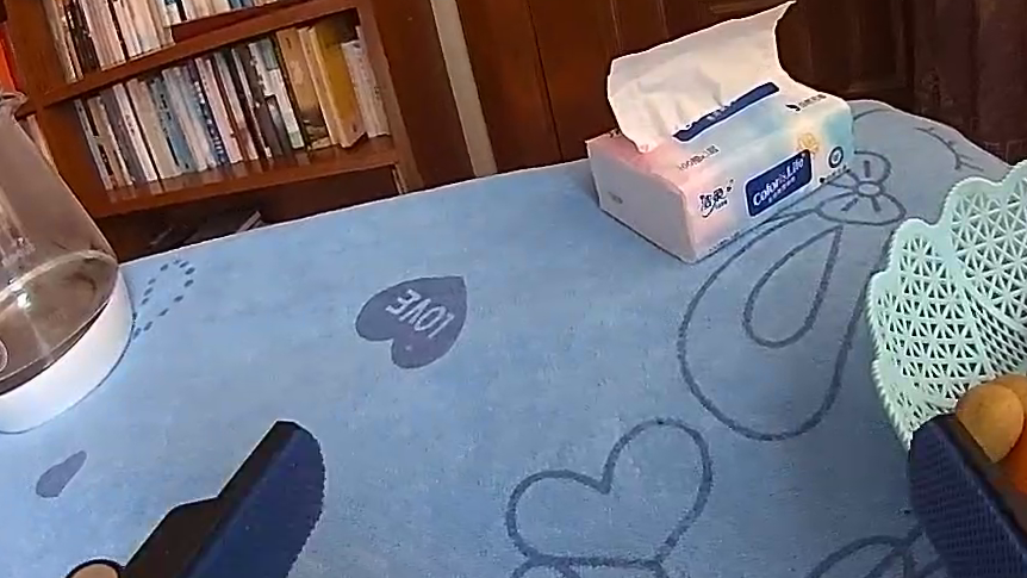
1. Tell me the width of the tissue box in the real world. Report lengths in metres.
I'd estimate 0.131 m.
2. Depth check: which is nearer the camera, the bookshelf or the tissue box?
That would be the tissue box.
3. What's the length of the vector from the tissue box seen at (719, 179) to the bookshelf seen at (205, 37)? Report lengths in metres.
They're about 1.065 m apart.
